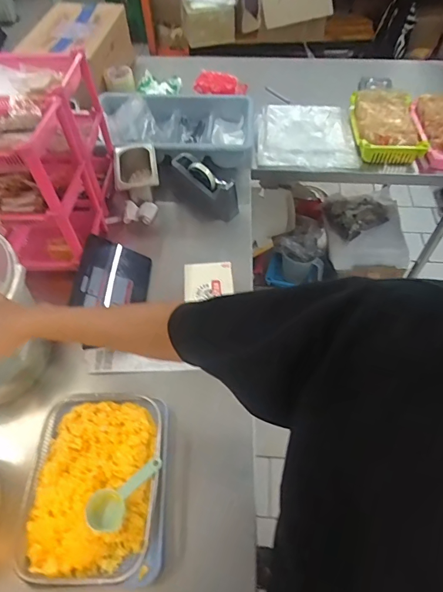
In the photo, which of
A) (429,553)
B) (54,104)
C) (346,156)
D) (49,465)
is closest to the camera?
(429,553)

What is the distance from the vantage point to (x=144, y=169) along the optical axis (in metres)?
1.137

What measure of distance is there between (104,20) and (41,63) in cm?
65.5

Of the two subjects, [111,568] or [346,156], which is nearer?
[111,568]

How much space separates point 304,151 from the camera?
122.4 centimetres

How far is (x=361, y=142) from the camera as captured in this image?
119.4 cm

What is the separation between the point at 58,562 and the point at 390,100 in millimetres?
1460

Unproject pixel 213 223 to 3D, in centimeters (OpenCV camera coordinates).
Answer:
(-2.2, -20.2, 111.8)

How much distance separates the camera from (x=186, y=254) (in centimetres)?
112.2

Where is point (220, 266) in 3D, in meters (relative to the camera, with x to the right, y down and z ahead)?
(-0.003, -0.068, 0.913)

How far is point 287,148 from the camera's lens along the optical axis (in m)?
1.228

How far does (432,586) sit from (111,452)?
1.674 feet

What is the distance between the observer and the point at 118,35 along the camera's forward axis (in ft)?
4.749

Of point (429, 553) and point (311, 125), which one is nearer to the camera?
point (429, 553)

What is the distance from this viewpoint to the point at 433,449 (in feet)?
1.611

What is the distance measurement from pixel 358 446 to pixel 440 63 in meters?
1.613

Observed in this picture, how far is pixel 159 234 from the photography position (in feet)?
3.629

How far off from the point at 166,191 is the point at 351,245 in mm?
898

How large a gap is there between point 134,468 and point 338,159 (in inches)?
39.54

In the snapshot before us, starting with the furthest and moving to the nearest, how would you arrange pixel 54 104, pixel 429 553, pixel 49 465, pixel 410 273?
pixel 410 273
pixel 54 104
pixel 49 465
pixel 429 553

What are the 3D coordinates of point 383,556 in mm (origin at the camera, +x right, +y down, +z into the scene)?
(206, 329, 505)

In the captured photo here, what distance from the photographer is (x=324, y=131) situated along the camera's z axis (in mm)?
1214
